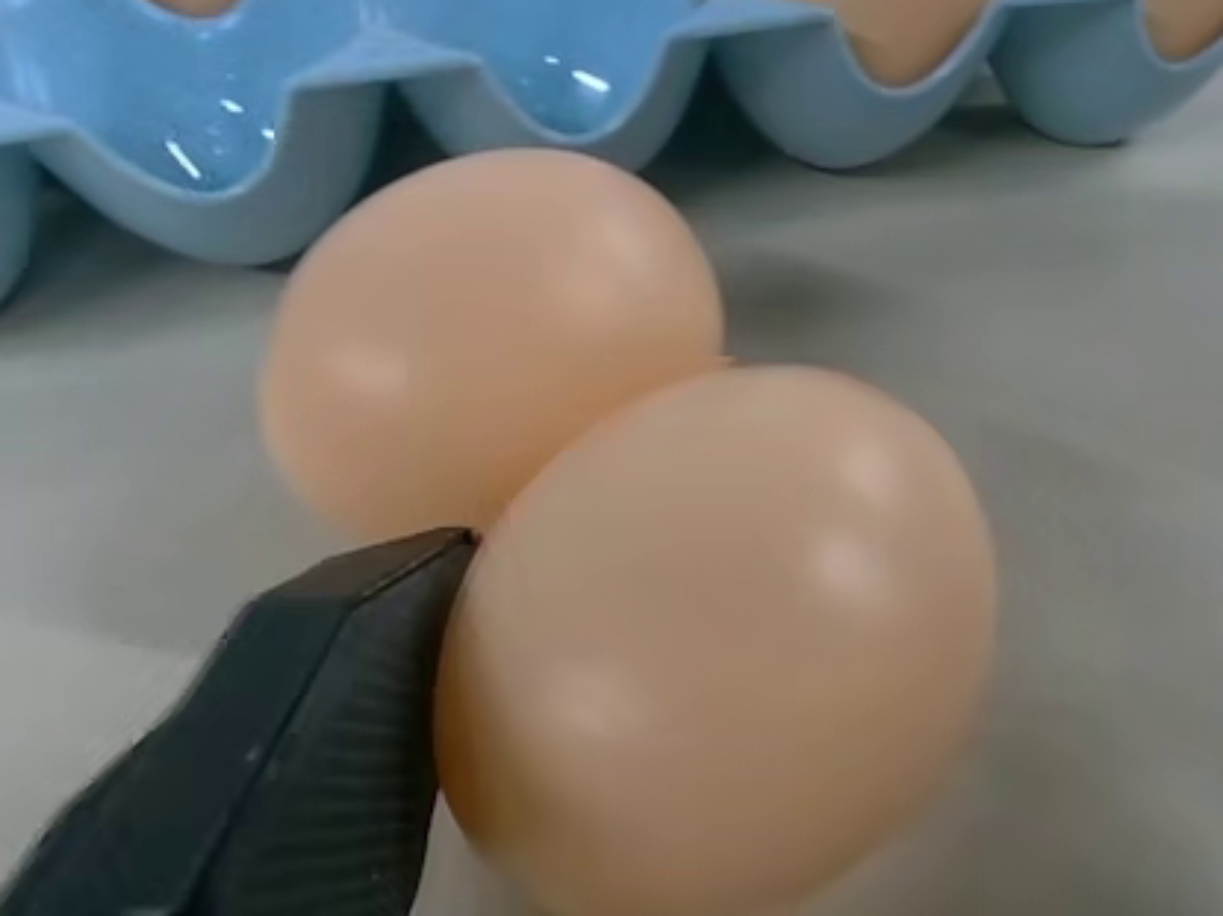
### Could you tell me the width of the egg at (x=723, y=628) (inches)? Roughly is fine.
2

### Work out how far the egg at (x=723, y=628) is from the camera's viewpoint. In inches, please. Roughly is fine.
3

